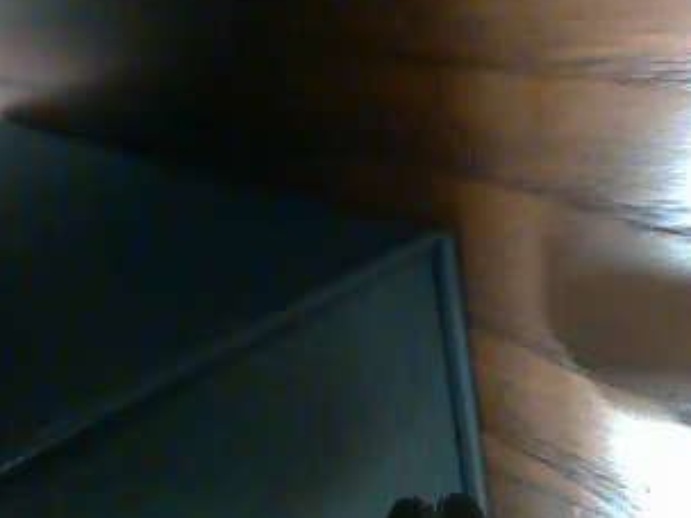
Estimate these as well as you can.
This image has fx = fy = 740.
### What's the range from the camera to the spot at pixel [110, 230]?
The distance from the camera to the spot at pixel [110, 230] comes out to 12 cm.

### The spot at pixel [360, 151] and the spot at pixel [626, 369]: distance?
The distance separating the spot at pixel [360, 151] and the spot at pixel [626, 369] is roughly 5 cm.

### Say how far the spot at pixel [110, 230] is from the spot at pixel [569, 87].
The vector from the spot at pixel [110, 230] to the spot at pixel [569, 87] has a length of 8 cm.

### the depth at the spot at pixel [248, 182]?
From the viewpoint of this photo, the spot at pixel [248, 182] is 14 cm away.

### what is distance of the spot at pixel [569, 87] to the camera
Along the camera's viewing axis, the spot at pixel [569, 87] is 8 cm out.

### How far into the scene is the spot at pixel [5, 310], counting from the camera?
The camera depth at the spot at pixel [5, 310] is 10 cm.

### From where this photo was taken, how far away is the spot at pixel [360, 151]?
The spot at pixel [360, 151] lies at roughly 11 cm from the camera.

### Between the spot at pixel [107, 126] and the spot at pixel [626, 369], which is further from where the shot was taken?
Of the spot at pixel [626, 369] and the spot at pixel [107, 126], the more distant from the viewpoint is the spot at pixel [107, 126].

